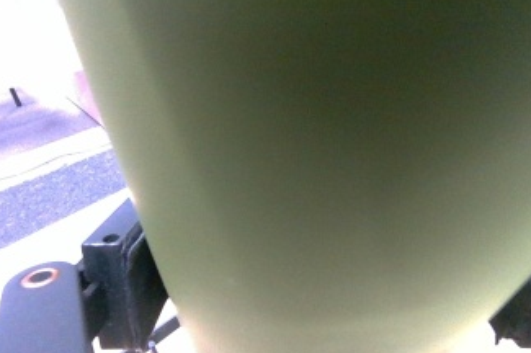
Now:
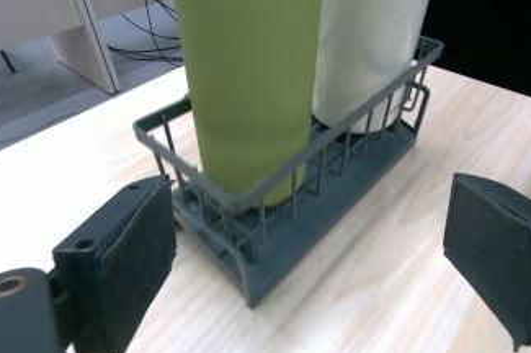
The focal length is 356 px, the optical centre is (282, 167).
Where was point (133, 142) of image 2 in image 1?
hidden
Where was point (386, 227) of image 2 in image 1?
out of view
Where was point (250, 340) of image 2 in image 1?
out of view
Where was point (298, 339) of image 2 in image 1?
out of view
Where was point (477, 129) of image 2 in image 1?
out of view
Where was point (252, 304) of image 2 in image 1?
out of view
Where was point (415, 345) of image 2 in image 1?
out of view
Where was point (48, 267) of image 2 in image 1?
out of view
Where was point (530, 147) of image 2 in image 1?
out of view
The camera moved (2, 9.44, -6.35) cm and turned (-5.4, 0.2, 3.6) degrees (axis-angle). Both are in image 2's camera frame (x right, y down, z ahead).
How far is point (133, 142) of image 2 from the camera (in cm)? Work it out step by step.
Match in image 1: hidden, so can't triangulate
Depth ≈ 36.4 cm
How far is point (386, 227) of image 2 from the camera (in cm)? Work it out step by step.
Match in image 1: out of view, so can't triangulate
Depth ≈ 28.3 cm
